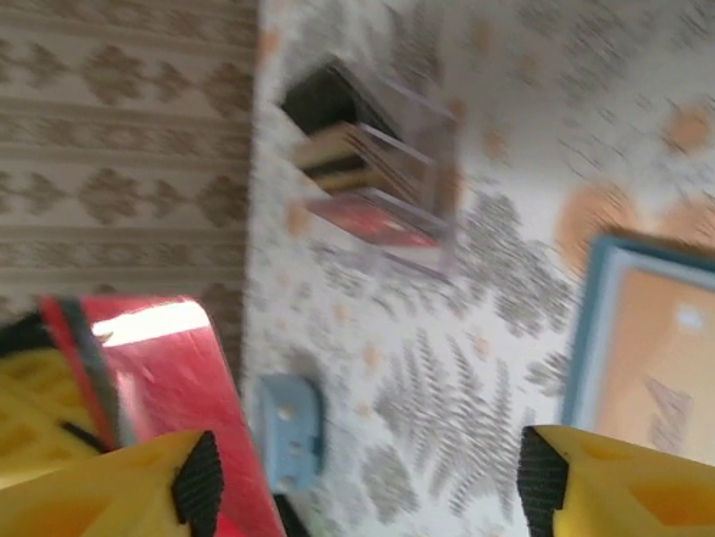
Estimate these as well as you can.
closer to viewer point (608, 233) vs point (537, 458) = point (537, 458)
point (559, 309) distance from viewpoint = 25 centimeters
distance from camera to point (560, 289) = 24 centimeters
